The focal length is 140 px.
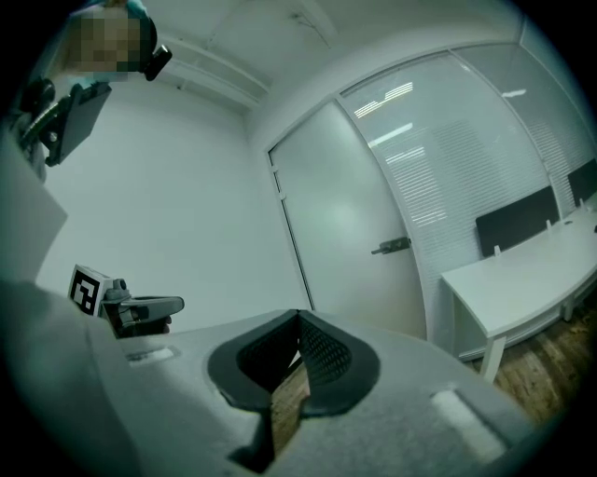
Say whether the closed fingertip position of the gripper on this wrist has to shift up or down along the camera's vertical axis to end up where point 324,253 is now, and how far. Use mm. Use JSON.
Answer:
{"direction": "down", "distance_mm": 71}

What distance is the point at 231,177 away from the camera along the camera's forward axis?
122.4 centimetres

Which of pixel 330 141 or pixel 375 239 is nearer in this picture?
pixel 375 239

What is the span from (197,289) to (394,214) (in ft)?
4.352

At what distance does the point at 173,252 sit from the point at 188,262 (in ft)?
0.373

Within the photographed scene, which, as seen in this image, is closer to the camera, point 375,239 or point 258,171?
point 375,239

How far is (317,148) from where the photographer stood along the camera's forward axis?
104.3 centimetres

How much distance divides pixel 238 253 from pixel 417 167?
4.549 ft

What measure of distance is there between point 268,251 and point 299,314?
121.3 cm

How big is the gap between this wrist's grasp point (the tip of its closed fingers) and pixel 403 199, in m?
0.934

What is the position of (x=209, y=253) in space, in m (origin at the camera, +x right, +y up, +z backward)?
(-0.652, -0.113, -0.884)

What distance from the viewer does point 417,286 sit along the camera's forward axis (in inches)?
27.41

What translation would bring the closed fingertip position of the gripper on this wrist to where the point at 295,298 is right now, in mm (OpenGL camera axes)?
(-53, -513, -1137)

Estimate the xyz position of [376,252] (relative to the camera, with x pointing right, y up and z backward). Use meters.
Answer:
(0.475, -0.096, -0.828)

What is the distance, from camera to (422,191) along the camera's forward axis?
662mm

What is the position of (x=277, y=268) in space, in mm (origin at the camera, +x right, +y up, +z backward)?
(-224, -286, -1270)

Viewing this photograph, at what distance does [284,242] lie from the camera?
1301 mm

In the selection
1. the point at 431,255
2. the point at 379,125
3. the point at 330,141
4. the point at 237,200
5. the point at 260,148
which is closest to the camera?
the point at 431,255

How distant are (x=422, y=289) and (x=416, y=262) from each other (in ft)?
0.582

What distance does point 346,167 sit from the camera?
92.3 cm

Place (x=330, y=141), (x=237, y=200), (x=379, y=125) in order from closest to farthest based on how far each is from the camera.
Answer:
(x=379, y=125), (x=330, y=141), (x=237, y=200)

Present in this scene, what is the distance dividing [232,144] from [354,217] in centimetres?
154.5

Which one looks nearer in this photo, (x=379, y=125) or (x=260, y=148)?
(x=379, y=125)

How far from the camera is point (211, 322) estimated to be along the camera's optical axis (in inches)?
28.80

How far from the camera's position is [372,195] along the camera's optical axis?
840 millimetres

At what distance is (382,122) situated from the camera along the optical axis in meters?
0.734

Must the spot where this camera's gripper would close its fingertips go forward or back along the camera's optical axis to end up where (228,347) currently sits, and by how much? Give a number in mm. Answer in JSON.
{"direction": "back", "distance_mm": 54}
